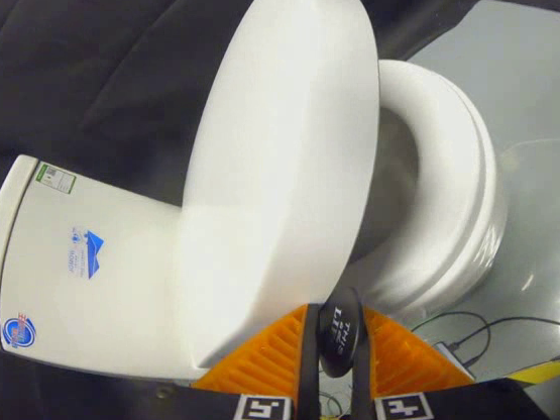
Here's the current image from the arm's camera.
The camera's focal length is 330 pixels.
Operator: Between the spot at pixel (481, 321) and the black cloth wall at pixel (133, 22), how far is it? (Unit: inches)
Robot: 38.9 in
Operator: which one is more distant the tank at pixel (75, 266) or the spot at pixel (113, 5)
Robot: the spot at pixel (113, 5)
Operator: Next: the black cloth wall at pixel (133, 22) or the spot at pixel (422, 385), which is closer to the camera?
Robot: the spot at pixel (422, 385)
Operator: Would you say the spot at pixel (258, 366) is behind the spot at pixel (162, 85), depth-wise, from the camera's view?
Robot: no
